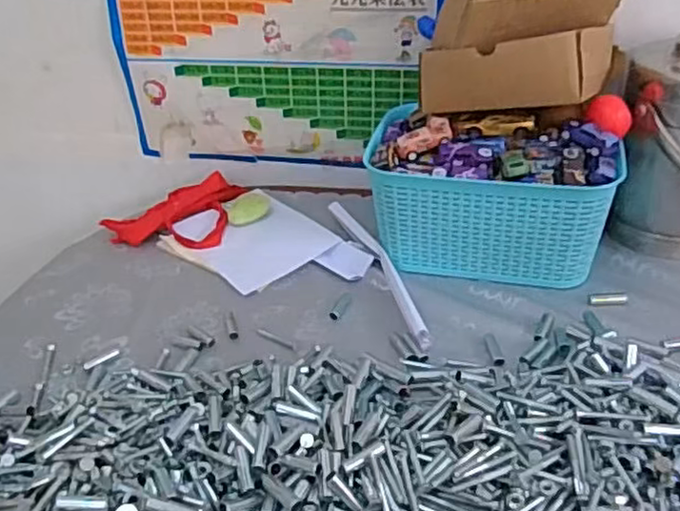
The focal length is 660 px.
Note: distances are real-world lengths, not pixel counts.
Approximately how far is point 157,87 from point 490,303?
578 millimetres

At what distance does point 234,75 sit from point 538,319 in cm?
53.6

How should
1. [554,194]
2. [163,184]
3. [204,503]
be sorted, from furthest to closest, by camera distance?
[163,184], [554,194], [204,503]

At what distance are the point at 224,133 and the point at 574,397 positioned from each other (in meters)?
0.63

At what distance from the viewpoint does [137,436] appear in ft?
1.88

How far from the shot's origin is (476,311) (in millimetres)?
740

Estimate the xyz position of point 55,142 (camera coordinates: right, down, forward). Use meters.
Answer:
(-0.481, -0.191, 1.107)

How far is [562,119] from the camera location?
0.76m

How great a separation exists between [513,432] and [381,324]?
8.37 inches

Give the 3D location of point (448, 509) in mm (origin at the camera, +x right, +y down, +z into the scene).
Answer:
(87, 204, 534)

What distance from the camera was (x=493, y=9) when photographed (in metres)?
0.68

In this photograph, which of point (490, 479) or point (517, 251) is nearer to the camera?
point (490, 479)

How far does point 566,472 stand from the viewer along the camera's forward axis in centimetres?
55.0

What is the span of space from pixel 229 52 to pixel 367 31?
0.20 meters

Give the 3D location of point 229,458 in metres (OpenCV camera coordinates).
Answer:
(-0.093, 0.169, 0.551)

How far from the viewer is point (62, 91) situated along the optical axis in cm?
103.4

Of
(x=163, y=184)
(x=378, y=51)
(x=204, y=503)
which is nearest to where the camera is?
(x=204, y=503)

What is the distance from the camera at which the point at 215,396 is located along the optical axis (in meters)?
0.62

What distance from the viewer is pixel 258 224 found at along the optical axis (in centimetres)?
90.9

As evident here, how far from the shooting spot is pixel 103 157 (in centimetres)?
110.0

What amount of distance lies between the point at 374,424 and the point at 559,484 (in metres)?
0.15

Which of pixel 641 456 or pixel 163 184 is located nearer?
pixel 641 456

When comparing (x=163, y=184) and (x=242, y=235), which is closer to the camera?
(x=242, y=235)
